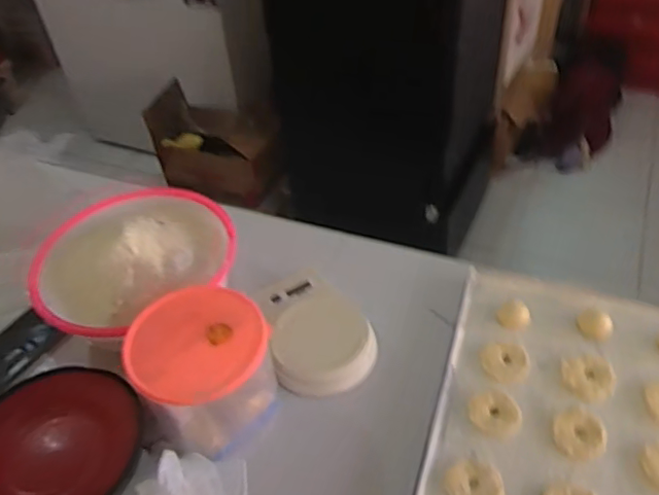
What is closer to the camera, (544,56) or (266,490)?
(266,490)

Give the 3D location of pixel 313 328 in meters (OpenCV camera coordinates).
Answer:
(-0.021, 0.108, 0.798)

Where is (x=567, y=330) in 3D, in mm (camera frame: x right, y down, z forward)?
(307, 108, 776)

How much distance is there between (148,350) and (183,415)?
8.0cm

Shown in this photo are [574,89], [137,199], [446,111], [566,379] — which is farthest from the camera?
[574,89]

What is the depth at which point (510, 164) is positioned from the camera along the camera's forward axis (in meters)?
2.29

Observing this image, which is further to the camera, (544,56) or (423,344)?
(544,56)

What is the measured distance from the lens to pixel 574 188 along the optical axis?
7.183ft

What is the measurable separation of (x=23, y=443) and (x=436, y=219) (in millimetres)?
1264

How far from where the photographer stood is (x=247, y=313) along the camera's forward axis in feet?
2.15

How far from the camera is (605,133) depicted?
7.476ft

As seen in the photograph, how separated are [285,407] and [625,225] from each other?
1732 millimetres

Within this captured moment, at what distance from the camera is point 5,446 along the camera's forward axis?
2.321ft

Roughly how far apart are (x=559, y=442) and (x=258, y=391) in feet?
1.13

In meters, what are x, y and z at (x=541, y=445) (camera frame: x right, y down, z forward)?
(0.238, 0.222, 0.673)

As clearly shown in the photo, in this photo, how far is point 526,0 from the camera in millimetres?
2047

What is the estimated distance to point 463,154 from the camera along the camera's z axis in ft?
5.63

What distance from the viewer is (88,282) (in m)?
0.78

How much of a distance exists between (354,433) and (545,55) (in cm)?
194.0

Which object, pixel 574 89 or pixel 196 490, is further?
pixel 574 89

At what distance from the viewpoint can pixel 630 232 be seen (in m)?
2.04

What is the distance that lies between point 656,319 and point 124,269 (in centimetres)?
69.2

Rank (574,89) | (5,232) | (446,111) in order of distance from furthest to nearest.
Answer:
(574,89) → (446,111) → (5,232)
